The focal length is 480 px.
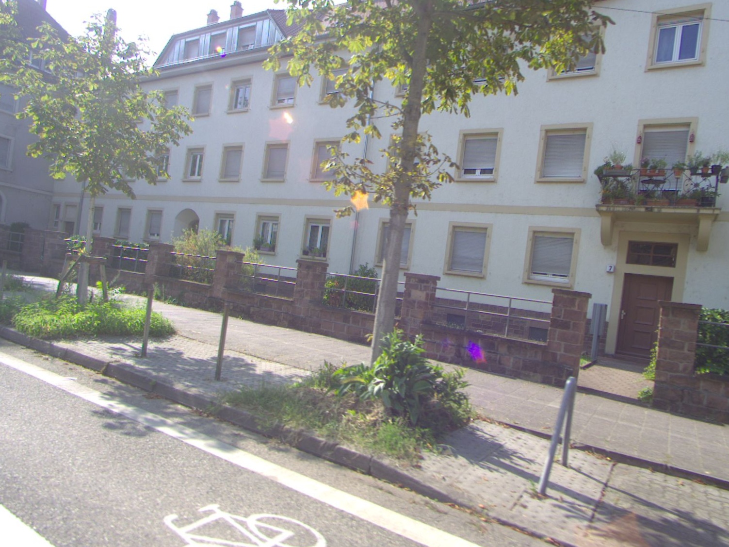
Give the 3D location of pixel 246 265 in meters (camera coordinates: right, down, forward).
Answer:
(-3.54, -0.23, 14.81)

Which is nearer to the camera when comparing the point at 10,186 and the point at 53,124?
the point at 53,124

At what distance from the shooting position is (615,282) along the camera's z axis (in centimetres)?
1283

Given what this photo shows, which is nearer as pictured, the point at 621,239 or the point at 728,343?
the point at 728,343

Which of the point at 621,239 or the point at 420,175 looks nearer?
the point at 420,175

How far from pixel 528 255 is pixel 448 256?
266cm

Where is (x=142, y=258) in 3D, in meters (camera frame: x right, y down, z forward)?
(-8.08, -0.51, 18.18)

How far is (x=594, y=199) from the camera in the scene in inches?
525

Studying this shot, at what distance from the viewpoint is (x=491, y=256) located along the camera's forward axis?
49.0ft

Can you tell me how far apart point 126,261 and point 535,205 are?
1416 centimetres

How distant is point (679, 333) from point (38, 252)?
69.4ft

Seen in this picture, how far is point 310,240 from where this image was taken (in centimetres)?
1961

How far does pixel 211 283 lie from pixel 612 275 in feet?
38.0

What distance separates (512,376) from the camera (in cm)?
807

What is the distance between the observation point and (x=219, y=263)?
1297 cm

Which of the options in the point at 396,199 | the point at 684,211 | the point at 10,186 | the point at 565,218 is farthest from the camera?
the point at 10,186

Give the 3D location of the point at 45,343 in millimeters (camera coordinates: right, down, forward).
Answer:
(-4542, 967, 7161)

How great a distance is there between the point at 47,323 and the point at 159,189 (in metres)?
19.1

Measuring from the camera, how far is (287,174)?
2012cm

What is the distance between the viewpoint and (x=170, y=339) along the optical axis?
8606mm

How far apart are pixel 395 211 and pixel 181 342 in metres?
5.06

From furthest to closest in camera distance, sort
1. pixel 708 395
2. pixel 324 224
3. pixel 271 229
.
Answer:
pixel 271 229
pixel 324 224
pixel 708 395

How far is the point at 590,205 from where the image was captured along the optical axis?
1339 centimetres
